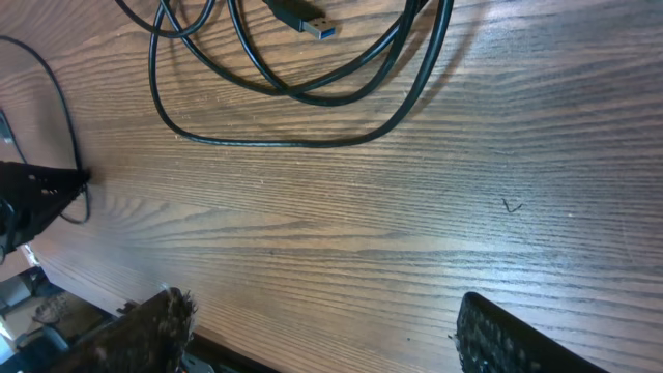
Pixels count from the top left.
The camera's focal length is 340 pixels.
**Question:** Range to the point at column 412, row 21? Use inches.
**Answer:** 5.8

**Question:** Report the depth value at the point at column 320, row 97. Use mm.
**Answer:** 206

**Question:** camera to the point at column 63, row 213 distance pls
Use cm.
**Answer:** 53.6

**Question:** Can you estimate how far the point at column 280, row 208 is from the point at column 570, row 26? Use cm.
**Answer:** 20.6

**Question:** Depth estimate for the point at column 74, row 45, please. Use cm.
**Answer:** 32.3

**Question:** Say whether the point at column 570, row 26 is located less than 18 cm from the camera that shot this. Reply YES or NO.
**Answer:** YES

